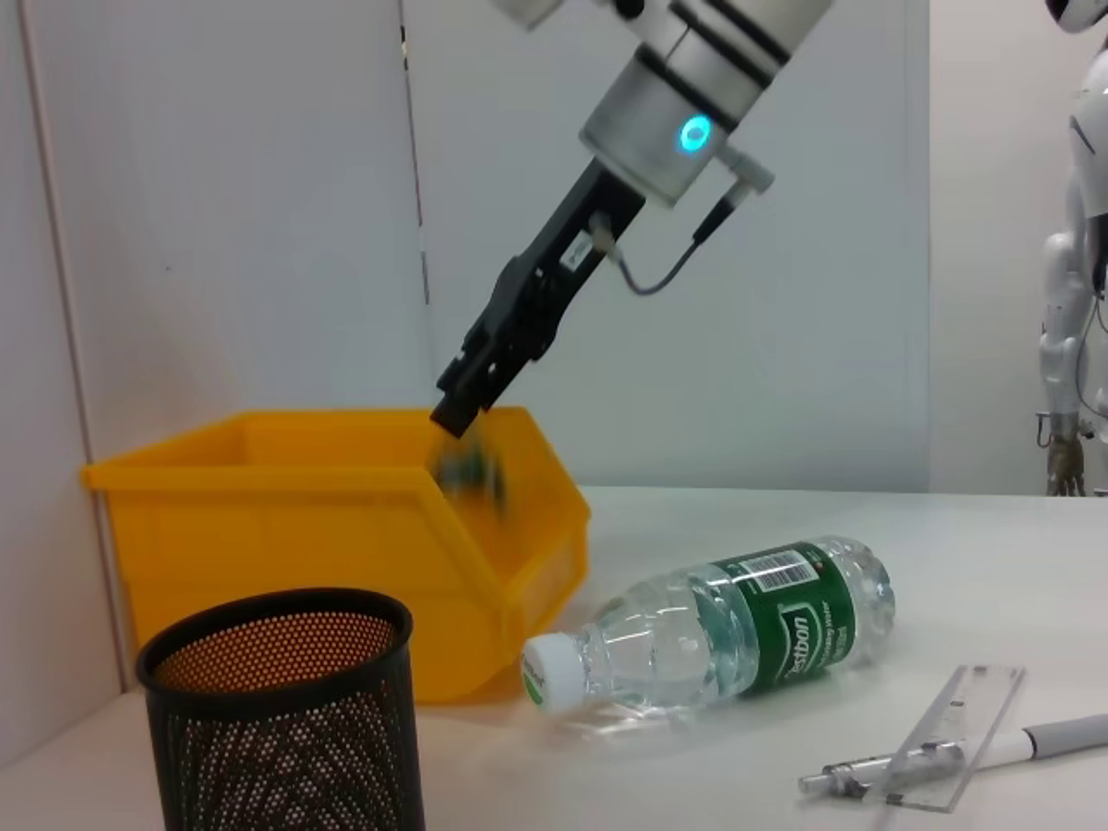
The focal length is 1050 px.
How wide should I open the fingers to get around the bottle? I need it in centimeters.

About 5.9 cm.

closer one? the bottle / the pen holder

That would be the pen holder.

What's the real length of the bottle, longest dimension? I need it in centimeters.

That's around 17.9 cm.

